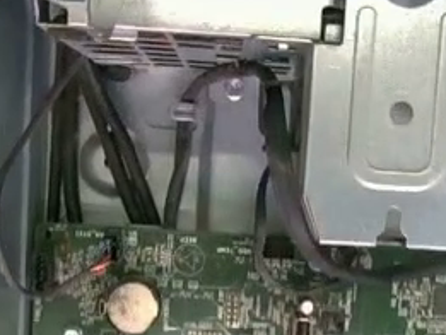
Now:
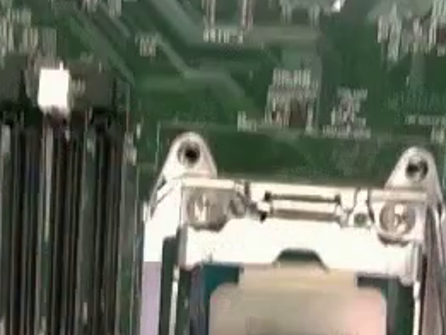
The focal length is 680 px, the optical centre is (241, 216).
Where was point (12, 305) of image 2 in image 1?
out of view
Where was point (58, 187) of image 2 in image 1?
out of view
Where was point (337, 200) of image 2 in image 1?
out of view
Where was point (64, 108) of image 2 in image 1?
out of view
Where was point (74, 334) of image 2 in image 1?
out of view
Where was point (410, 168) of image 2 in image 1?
out of view
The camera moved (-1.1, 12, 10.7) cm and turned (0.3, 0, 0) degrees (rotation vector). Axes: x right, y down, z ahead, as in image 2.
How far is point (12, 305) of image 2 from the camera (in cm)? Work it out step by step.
Same point in image 1: out of view, so can't triangulate
Estimated depth ≈ 17.0 cm
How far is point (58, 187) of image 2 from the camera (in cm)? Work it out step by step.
Same point in image 1: out of view, so can't triangulate
Estimated depth ≈ 16.7 cm
